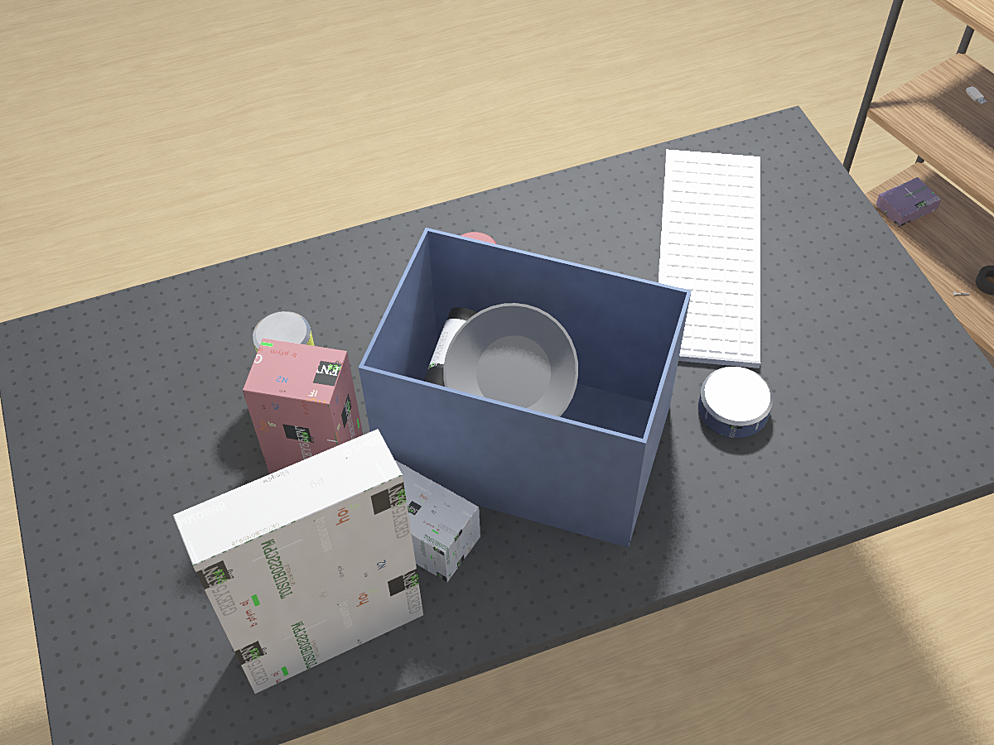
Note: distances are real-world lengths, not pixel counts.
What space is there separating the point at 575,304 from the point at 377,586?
1.270 feet

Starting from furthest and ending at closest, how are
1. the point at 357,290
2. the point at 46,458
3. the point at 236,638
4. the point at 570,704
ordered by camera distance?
the point at 570,704
the point at 357,290
the point at 46,458
the point at 236,638

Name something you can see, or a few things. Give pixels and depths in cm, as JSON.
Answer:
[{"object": "plate", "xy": [513, 358], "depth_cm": 132.6}, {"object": "can", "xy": [735, 402], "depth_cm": 141.8}]

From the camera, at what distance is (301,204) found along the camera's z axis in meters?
2.715

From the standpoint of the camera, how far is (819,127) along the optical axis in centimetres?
283.6

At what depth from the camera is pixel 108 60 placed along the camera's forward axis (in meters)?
3.006

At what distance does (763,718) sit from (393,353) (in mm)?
1076

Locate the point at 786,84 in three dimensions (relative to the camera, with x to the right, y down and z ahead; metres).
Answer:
(0.701, -0.699, 2.925)

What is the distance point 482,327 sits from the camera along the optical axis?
4.351ft

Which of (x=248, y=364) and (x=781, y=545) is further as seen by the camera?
(x=248, y=364)

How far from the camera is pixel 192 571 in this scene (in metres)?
1.339

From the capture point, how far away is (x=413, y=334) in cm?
138.4

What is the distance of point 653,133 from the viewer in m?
2.832

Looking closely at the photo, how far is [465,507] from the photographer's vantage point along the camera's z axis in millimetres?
1300

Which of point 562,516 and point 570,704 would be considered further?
point 570,704

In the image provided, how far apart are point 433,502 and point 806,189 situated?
0.725 meters

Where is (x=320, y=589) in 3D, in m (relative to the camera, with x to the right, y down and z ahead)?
(-0.169, 0.207, 1.151)

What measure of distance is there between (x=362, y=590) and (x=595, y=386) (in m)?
0.423
